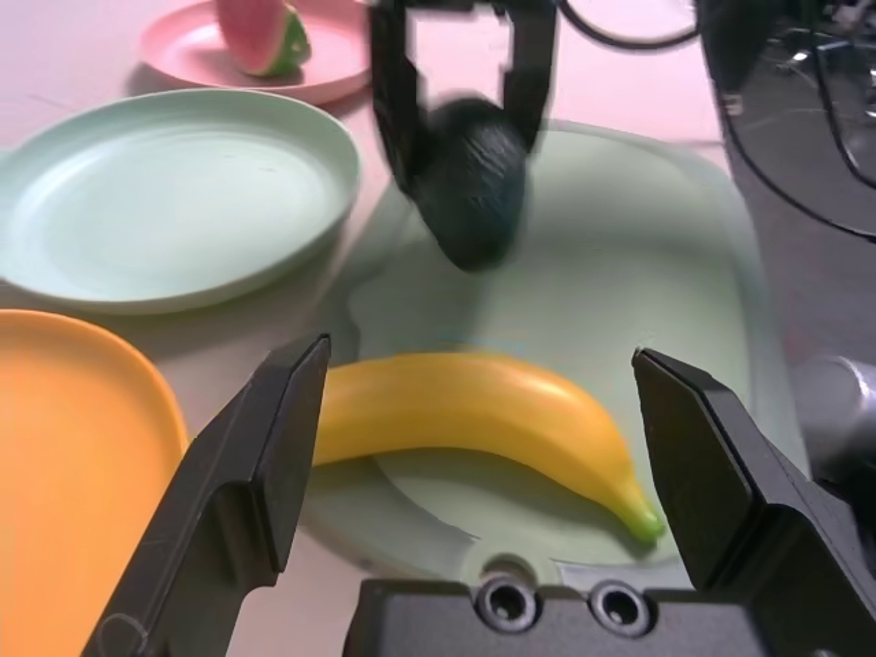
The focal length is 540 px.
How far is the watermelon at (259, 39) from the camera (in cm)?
36.8
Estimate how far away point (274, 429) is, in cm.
8.8
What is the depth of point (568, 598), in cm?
6.0
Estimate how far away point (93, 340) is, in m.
0.204
